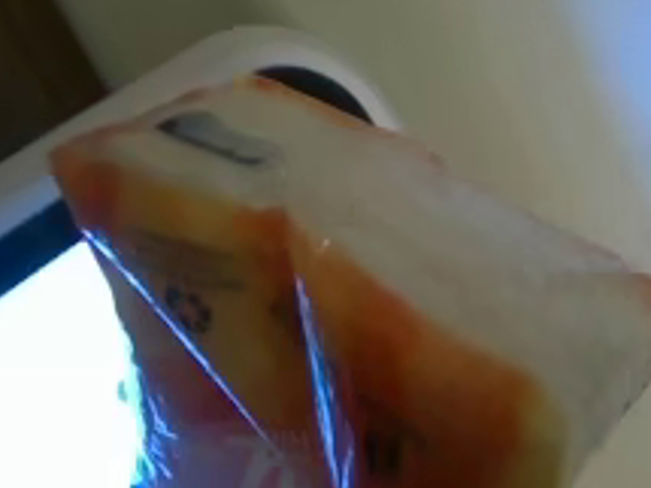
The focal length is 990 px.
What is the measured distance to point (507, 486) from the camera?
7.2 centimetres

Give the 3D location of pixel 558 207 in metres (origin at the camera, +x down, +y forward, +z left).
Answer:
(-0.008, 0.202, -0.049)

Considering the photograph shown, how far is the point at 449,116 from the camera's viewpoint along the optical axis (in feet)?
0.68

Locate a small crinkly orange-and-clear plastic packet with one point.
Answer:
(340,374)

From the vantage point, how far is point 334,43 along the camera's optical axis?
21.3 cm

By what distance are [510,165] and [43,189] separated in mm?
107

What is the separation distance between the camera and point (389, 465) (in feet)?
0.25

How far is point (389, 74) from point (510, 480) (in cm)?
14.8

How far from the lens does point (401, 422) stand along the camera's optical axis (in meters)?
0.08

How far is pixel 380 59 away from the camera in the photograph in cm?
20.9

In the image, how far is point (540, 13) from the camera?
7.34 inches

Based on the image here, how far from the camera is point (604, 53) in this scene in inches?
7.19

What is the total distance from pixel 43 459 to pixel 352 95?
6.9 cm

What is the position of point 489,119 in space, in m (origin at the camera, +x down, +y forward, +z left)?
(-0.026, 0.202, -0.034)
